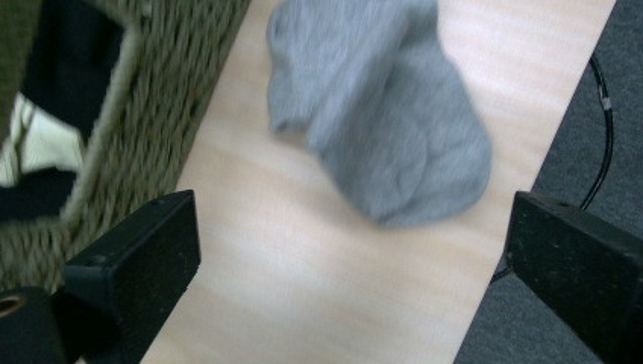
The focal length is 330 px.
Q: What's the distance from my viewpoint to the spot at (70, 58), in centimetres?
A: 17.6 cm
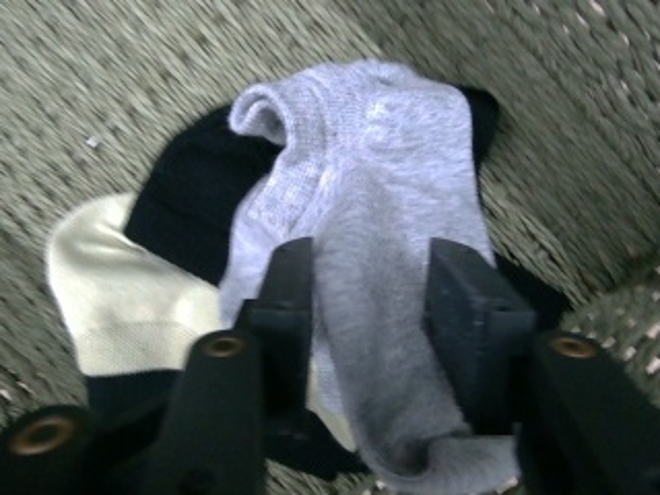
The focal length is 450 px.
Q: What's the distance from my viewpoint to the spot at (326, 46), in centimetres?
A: 17.9 cm
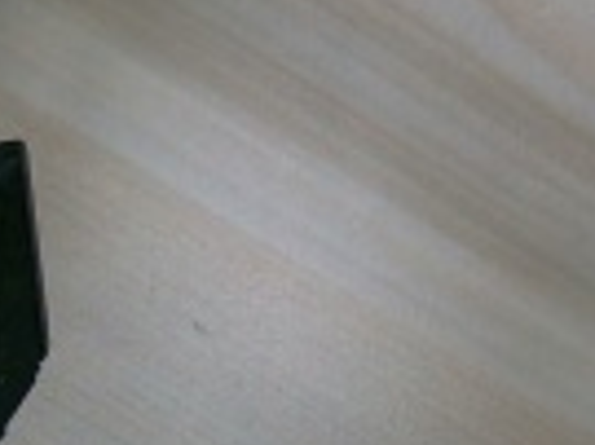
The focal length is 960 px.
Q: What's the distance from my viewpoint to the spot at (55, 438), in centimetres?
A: 17.4 cm
